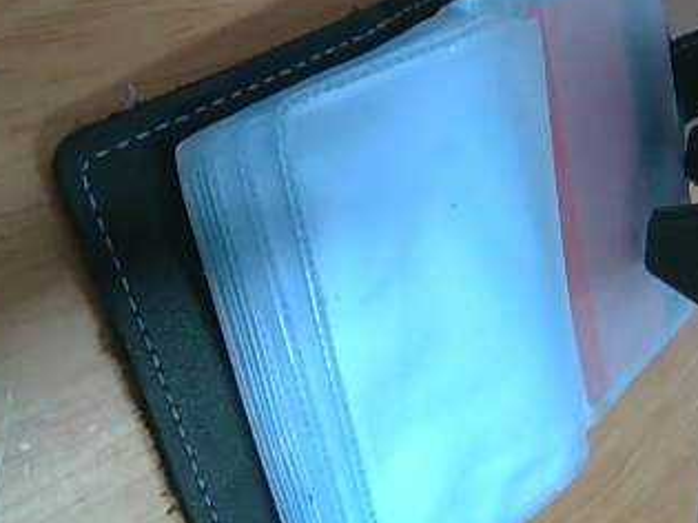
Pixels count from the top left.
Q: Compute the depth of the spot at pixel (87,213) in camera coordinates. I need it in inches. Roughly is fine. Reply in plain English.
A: The spot at pixel (87,213) is at a depth of 4 in.
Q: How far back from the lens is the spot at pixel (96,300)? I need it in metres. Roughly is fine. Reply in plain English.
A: The distance between the lens and the spot at pixel (96,300) is 0.11 m.
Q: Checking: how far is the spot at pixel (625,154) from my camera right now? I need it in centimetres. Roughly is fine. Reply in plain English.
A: The camera is separated from the spot at pixel (625,154) by 19 cm.
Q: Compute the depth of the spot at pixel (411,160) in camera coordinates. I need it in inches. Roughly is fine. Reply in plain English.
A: Along the camera's viewing axis, the spot at pixel (411,160) is 5 in out.
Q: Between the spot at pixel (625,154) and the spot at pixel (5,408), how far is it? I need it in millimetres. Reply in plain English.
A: The vector from the spot at pixel (5,408) to the spot at pixel (625,154) has a length of 137 mm.
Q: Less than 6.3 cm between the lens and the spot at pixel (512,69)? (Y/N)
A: N
